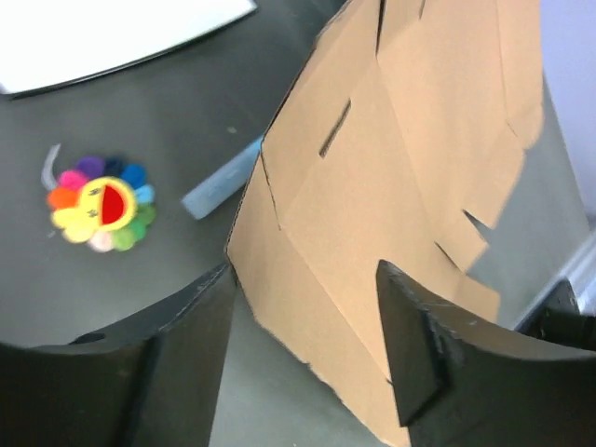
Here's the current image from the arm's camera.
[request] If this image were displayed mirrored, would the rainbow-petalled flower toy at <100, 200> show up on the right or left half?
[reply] right
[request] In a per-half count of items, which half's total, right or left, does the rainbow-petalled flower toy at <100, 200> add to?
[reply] left
